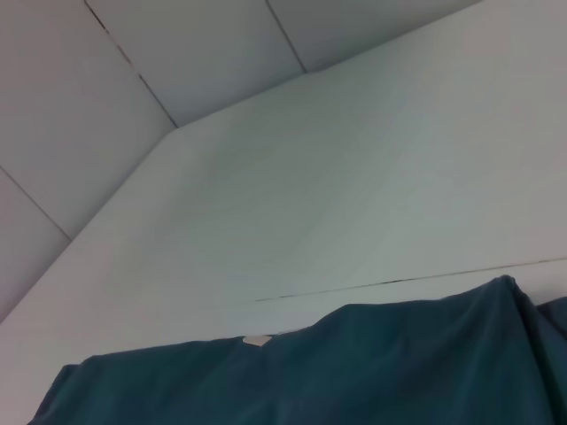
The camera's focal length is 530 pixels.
**Which is the more distant of the surface at [145, 168] and the surface at [417, 21]? Format: JSON**
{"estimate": "surface at [145, 168]"}

**What depth does the camera see the surface at [17, 328] at? Report lengths in cm. Format: JSON**
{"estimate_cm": 81.9}

**Tell me the distance between the surface at [163, 25] and the surface at [145, 168]. Report lengths in cm. Format: JSON**
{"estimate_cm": 28.7}

**What's the depth to the surface at [163, 25]? Report lengths in cm. Format: JSON**
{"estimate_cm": 106.7}

**Does the surface at [172, 97] fall at a range of less than 60 cm from the camera? Format: JSON**
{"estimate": false}

**Okay, the surface at [450, 106] versus the surface at [214, 78]: which one's closer to the camera? Format: JSON**
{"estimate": "surface at [450, 106]"}

**What's the as-the-crow-flies distance from the surface at [417, 21] to the surface at [17, 328]? Report lengths in cm. Format: JSON**
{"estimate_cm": 78.6}

